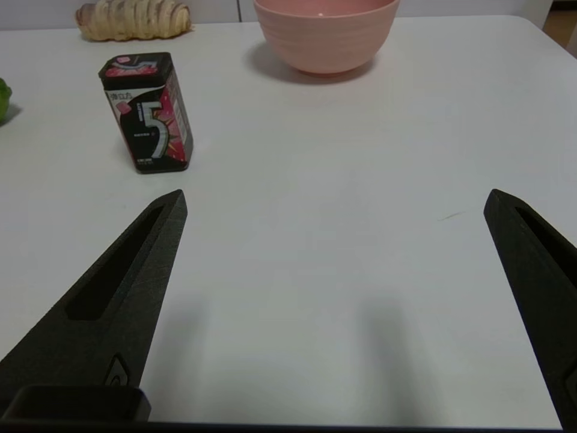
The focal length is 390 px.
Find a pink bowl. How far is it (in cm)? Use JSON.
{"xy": [325, 33], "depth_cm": 35.3}
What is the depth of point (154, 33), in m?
0.517
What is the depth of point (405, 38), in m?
0.497
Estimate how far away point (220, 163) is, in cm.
31.6
